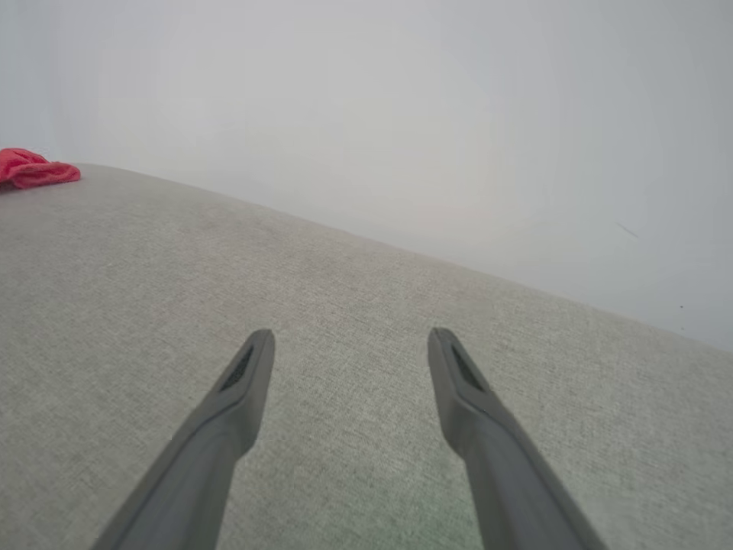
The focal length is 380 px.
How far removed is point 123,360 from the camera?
17.1 centimetres

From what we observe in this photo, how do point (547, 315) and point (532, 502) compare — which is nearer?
point (532, 502)

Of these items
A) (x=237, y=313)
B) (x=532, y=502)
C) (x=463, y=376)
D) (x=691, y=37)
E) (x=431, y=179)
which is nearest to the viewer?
(x=532, y=502)

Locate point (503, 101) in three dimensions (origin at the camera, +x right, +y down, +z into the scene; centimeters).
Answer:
(14.2, -17.9, 41.2)

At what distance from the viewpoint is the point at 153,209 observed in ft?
1.135

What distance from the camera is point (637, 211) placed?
39.8 cm

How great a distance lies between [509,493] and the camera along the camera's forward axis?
6.2cm

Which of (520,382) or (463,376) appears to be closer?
(463,376)

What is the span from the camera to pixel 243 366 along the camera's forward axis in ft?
0.300

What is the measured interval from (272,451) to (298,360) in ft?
0.168

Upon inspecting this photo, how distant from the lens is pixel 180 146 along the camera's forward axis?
630 millimetres

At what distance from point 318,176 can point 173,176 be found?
1.015ft

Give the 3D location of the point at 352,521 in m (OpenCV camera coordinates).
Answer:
(-0.005, 0.083, 0.121)

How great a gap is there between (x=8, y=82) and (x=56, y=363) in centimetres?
95.3

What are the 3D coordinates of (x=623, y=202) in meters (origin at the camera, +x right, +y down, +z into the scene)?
(0.261, -0.073, 0.401)

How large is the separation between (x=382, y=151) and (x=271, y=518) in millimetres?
439

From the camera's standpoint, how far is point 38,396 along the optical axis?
15.0 cm

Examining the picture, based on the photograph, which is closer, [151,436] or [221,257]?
[151,436]

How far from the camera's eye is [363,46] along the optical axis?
0.449 metres

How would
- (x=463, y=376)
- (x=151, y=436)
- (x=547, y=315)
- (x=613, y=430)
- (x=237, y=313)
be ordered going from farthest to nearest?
1. (x=547, y=315)
2. (x=237, y=313)
3. (x=613, y=430)
4. (x=151, y=436)
5. (x=463, y=376)

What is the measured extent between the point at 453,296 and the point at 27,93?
3.418 feet

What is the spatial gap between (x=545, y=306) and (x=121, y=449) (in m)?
0.258

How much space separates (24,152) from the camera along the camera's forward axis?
382mm
